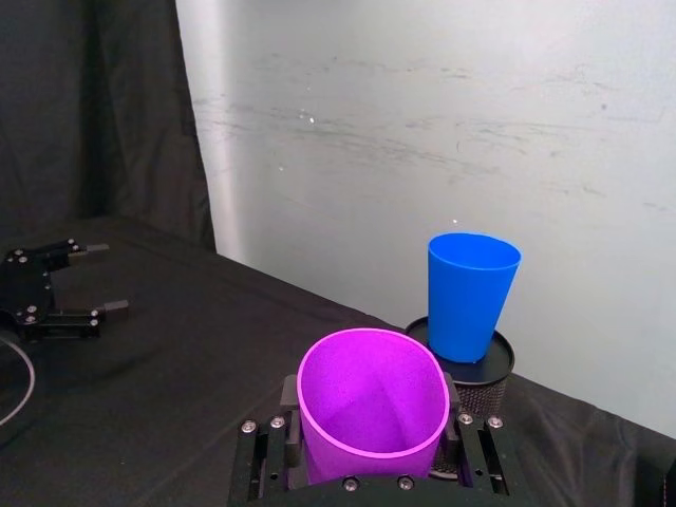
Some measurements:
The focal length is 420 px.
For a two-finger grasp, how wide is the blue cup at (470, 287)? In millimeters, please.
About 51 millimeters
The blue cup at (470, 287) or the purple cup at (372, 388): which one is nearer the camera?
The purple cup
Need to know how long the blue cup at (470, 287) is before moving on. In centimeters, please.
About 9.6 centimeters
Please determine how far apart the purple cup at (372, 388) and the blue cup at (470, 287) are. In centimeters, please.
About 12.8 centimeters
